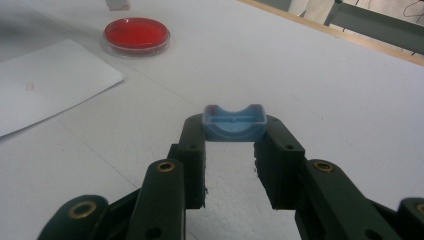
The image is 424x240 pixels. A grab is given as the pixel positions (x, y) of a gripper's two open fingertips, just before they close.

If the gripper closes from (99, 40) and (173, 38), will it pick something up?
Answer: Yes

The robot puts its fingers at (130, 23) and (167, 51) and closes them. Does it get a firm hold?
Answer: Yes

